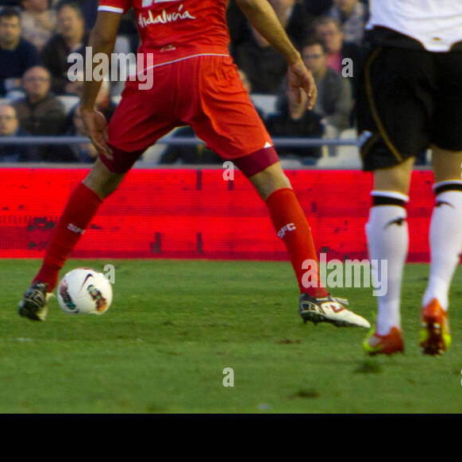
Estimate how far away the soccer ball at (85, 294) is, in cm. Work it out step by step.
Edges: (56, 291), (113, 291)
Physical size: about 28.2 cm
Size in the image = 113 - 56 = 57 px
Focal length: about 1420 px
Distance = focal length * physical size / size in the image = 1420 * 28.2 / 57 = 702.5 cm
